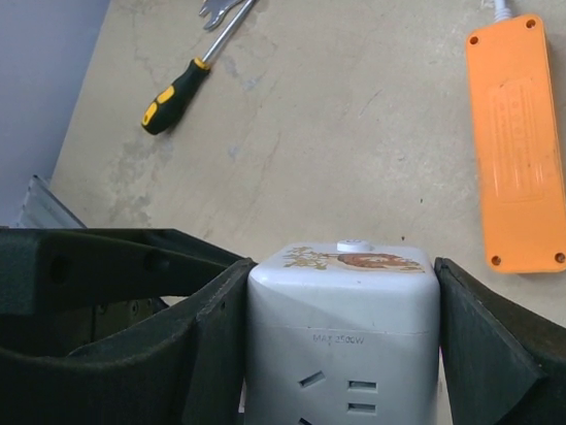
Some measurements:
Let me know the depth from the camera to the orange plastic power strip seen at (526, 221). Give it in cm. Roughly 26.5 centimeters.
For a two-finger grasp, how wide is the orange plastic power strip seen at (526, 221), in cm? Roughly 4.8 centimeters.
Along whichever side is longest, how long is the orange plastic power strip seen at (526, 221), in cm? Roughly 15.7 centimeters.
